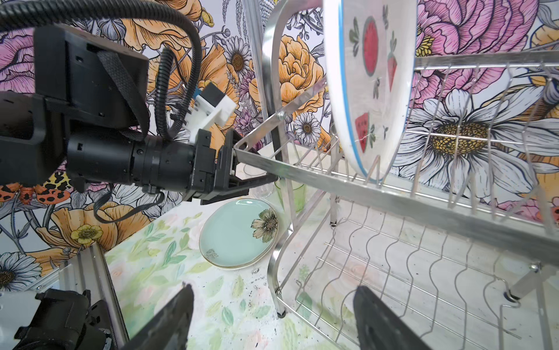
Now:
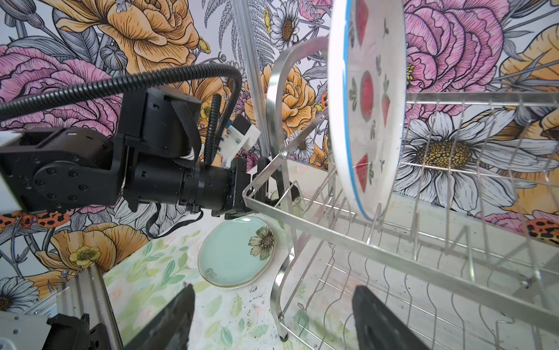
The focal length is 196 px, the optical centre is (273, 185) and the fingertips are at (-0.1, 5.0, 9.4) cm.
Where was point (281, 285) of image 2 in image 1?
[278, 259]
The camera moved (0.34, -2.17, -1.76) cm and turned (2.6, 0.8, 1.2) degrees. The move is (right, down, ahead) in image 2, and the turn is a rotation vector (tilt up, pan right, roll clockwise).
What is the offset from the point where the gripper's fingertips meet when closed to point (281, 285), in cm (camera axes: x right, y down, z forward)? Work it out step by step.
In image 1: (278, 259)
Lens distortion: small, but non-square pixels can throw off triangulation
Depth by eye ≈ 30.5 cm
Right of the camera ≈ 1.1 cm
Down from the camera ≈ 14.6 cm
Offset = (right, down, depth) - fingertips = (1.1, 14.6, 30.5) - (-0.1, 5.0, 9.4) = (1.2, 9.6, 21.1) cm
Between the fingers? no
